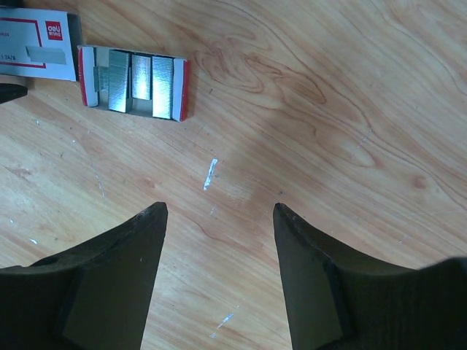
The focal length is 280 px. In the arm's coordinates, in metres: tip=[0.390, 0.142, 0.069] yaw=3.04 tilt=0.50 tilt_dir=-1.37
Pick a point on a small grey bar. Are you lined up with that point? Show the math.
Small grey bar: pixel (163, 65)
Going straight down, the gripper lands at: (234, 172)
Offset right in the image ≈ -0.042 m
Offset up in the image ≈ 0.070 m
Image right, in the arm's axes = (cos(yaw), sin(yaw)) = (cos(3.04), sin(3.04)) = (-0.995, 0.101)
Image up, in the arm's axes = (-sin(yaw), cos(yaw)) = (-0.101, -0.995)
Move = offset right × image right + offset up × image up = -0.042 × (-0.995, 0.101) + 0.070 × (-0.101, -0.995) = (0.035, -0.074) m
Goal = tip + move = (0.390, 0.142) + (0.035, -0.074) = (0.425, 0.068) m
Length of the move = √(0.035² + (-0.074)²) = 0.082 m
Lined up (within 0.02 m)? 0.082 ≥ 0.02, so no
